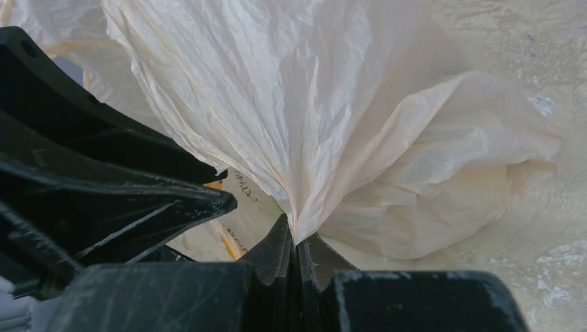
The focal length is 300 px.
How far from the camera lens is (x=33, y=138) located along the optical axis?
4.24 inches

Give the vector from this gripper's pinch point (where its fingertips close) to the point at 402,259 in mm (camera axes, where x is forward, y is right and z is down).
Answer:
(141, 102, 59)

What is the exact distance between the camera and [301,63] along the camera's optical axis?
112mm

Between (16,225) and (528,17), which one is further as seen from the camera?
(528,17)

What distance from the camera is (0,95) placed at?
125 mm

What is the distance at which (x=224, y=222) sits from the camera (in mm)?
318

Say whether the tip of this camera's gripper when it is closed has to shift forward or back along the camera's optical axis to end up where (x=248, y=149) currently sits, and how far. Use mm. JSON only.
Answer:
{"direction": "back", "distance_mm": 44}

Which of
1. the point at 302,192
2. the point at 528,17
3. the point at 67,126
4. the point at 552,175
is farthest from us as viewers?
the point at 528,17

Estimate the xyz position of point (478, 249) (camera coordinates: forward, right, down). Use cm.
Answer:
(28.4, 17.1, 7.5)

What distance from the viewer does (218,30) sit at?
10.9 cm

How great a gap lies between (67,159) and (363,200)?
0.171 metres

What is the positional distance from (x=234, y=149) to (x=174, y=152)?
0.084m

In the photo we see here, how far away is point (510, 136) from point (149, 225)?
8.31 inches

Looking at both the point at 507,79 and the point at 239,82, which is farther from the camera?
the point at 507,79

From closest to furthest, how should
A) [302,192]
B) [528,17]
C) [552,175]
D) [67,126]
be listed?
[302,192] → [67,126] → [552,175] → [528,17]

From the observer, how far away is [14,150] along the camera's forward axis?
0.099 m

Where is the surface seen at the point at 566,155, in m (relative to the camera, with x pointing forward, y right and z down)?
(0.260, 0.234, -0.013)

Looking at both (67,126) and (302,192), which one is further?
(67,126)

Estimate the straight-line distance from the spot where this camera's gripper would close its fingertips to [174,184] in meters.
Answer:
0.064

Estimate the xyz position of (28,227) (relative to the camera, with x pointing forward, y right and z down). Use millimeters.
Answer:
(114, -104, 22)

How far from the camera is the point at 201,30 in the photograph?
108 millimetres

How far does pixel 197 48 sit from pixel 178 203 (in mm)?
83

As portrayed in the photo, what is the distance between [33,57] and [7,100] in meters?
0.021

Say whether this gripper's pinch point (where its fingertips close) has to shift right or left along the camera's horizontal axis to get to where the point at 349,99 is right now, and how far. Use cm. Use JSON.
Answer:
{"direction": "right", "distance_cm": 2.2}

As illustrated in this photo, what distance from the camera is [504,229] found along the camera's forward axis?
275mm

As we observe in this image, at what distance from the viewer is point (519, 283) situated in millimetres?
266
